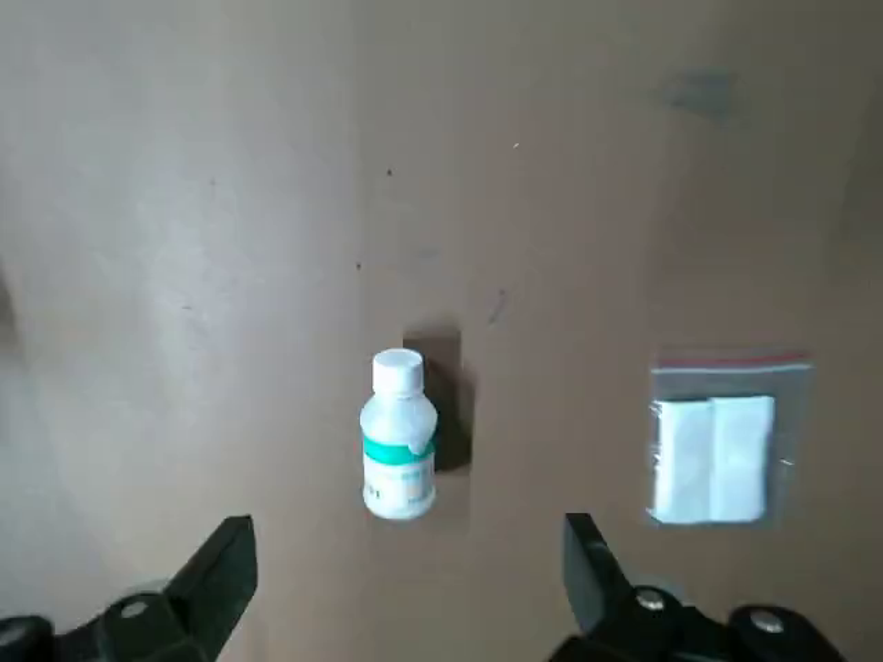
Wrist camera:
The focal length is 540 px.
The small bottle, left or right of the fingertips, and how much?
Answer: left by 1.6 cm
How far does the arm still need to advance before the fingertips are even with the small bottle?
Answer: roughly 15.1 cm
